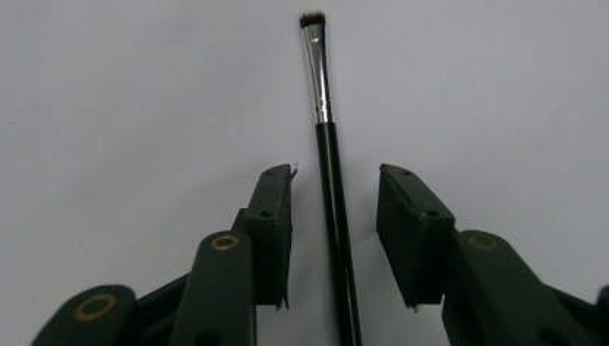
Guess how far the slim black makeup brush @ (319, 85) is from the lens. Answer in cm. 12.3
How far into the scene is the point at (390, 140), counting from the camera in cm? 12.0
Say the depth of the point at (314, 72). Answer in cm. 12.4
